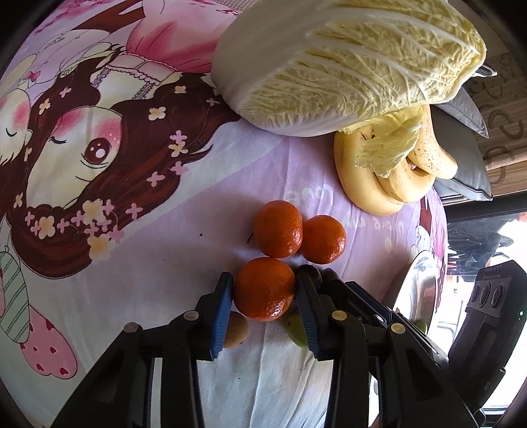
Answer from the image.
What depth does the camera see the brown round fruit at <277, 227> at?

4.7 inches.

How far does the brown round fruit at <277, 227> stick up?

1.1 inches.

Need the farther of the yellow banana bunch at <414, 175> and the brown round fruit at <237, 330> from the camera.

The yellow banana bunch.

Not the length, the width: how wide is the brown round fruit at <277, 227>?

1.2 inches.

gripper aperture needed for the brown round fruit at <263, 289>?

1.4 inches.

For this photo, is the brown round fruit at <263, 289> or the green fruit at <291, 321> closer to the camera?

The brown round fruit.

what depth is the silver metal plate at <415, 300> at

10.5 inches.

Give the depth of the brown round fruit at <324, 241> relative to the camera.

5.4 inches.

